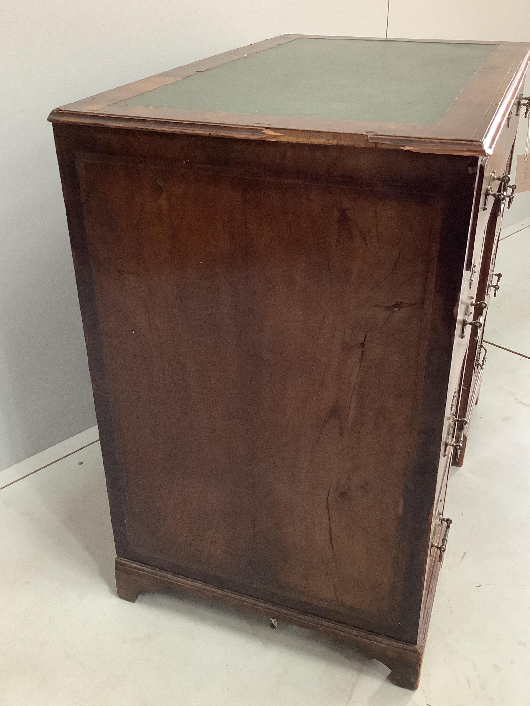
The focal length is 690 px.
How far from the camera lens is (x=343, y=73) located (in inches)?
47.3

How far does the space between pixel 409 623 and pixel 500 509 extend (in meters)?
0.54

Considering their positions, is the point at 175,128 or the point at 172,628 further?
the point at 172,628

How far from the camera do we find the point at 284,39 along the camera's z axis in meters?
1.64

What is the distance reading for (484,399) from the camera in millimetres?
1957

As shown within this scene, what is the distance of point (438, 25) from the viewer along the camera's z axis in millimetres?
2307

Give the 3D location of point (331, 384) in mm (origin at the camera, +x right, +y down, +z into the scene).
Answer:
(96, 46, 992)

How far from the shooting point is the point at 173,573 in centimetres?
131

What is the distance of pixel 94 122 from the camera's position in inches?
36.2

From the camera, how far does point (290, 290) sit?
943 millimetres

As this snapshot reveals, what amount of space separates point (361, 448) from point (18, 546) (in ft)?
2.83

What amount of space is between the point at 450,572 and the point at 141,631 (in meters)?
0.63

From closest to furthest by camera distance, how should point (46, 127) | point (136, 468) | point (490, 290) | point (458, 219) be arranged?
point (458, 219) → point (136, 468) → point (46, 127) → point (490, 290)

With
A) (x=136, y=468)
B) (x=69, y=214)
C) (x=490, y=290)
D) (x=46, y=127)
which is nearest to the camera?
(x=69, y=214)

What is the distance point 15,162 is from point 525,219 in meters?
2.43

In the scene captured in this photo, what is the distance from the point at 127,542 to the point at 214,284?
59 cm

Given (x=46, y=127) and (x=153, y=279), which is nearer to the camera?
(x=153, y=279)

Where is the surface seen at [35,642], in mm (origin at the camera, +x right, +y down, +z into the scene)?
(-422, 533, 1269)

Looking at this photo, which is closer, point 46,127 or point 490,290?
point 46,127

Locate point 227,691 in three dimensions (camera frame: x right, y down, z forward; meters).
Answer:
(-0.06, 0.58, 1.19)

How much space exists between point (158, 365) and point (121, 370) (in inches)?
2.9

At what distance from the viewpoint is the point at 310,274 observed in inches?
36.2

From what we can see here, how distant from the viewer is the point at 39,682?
3.93ft
